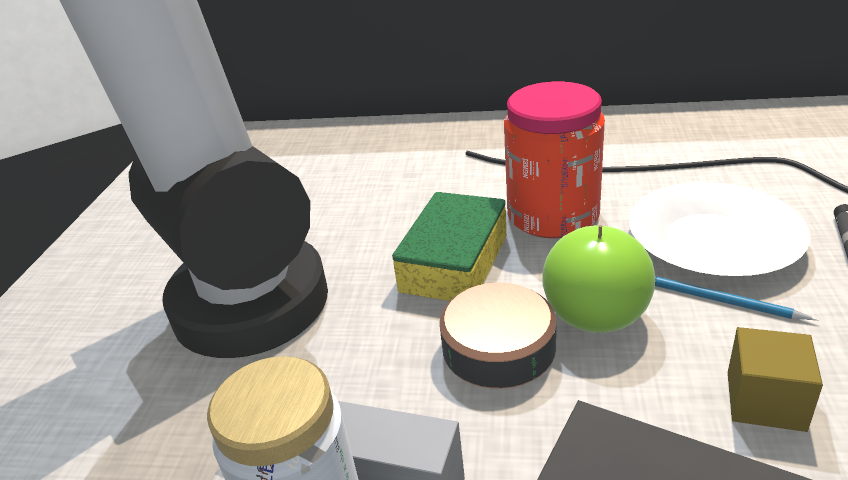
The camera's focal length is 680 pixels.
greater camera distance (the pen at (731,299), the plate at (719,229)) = The plate.
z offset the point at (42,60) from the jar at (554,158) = 244.1 centimeters.
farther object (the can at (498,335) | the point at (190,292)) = The point at (190,292).
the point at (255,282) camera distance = 51.8 centimeters.
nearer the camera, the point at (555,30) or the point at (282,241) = The point at (282,241).
